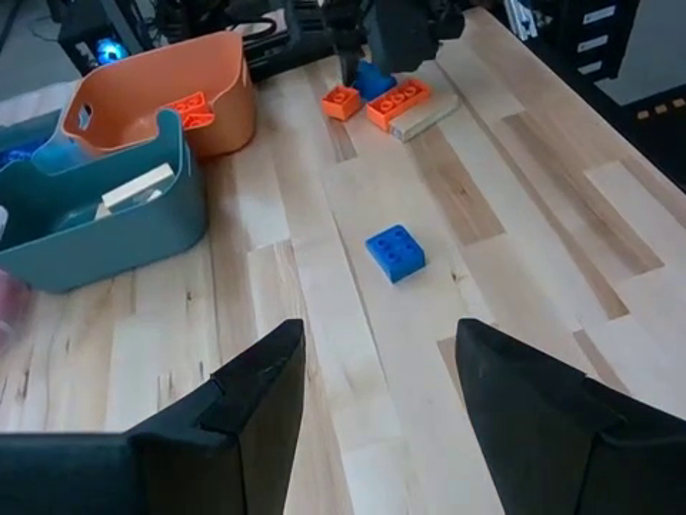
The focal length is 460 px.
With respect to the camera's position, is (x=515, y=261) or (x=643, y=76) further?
(x=643, y=76)

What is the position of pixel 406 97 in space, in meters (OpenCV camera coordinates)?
(0.070, -0.174, 0.508)

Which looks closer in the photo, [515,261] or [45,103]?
[515,261]

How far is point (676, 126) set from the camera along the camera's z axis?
156.6cm

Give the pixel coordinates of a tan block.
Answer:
[432, 120]

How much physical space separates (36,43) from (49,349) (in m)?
3.763

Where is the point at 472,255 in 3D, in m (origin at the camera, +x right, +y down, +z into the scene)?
(0.107, -0.002, 0.384)

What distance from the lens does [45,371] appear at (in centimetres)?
40.2

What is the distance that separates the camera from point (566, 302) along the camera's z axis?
1.117ft

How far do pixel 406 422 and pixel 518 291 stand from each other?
0.132m

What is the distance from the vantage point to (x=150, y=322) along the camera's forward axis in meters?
0.410

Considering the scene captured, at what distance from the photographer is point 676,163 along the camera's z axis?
395 millimetres

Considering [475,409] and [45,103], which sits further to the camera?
[45,103]

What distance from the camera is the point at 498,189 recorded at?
42.1 cm

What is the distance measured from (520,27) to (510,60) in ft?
0.189

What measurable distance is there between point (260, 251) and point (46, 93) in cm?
53.1

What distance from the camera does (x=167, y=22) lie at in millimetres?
572

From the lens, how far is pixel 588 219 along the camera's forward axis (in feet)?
1.250
